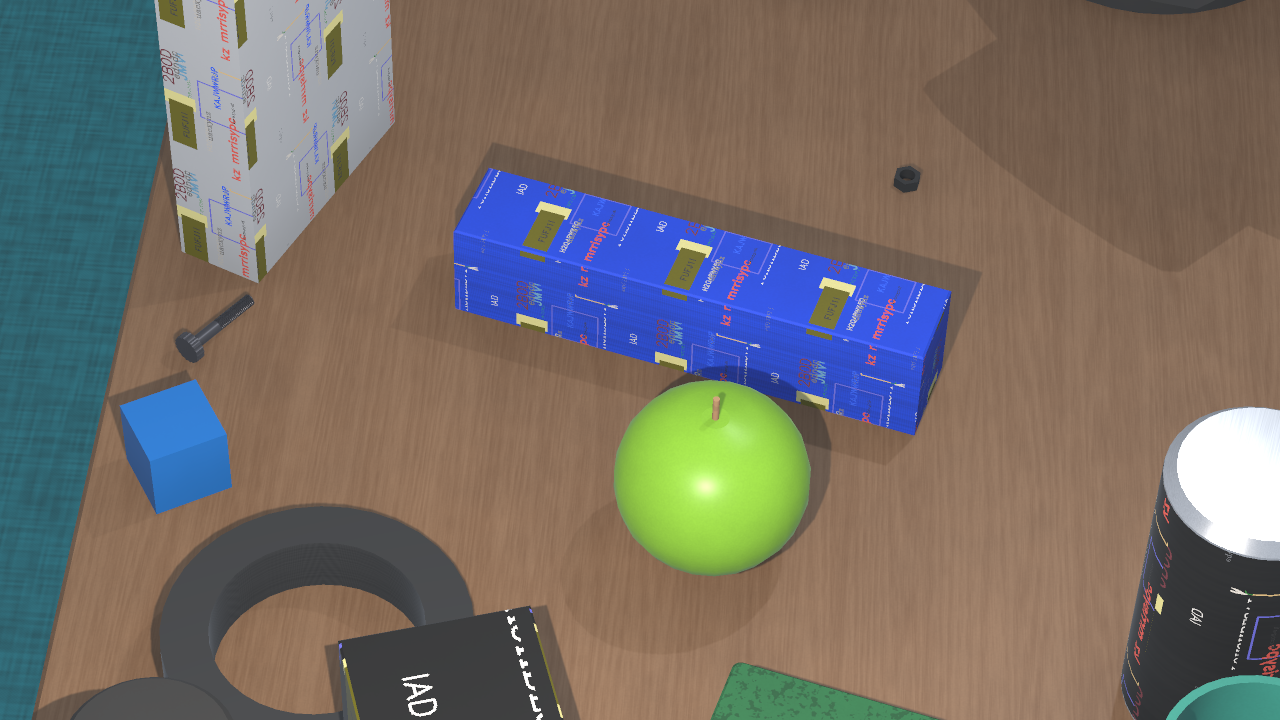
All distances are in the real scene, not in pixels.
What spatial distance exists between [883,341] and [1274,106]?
25.1 centimetres

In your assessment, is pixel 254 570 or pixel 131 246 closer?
pixel 254 570

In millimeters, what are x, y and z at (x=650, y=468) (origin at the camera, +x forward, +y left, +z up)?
(1239, -4, -38)

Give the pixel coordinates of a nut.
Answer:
(906, 174)

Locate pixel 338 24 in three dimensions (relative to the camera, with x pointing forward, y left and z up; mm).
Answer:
(1349, 116, 129)

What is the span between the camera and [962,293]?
1376mm

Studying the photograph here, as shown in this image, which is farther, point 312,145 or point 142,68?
point 142,68

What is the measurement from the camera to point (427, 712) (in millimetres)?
1120

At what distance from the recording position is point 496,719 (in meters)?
1.118

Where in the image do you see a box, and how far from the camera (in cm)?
(701, 300), 131.1 cm

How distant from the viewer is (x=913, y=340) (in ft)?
4.259

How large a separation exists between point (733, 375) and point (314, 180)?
0.187 meters

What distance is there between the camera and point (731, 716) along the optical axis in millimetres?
1194

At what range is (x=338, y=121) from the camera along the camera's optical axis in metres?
1.382

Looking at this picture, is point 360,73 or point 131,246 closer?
point 360,73

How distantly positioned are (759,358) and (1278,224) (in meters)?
0.233

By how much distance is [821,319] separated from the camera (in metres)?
1.304

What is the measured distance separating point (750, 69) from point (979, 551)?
0.883 feet

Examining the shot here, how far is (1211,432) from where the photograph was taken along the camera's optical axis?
116.7 cm
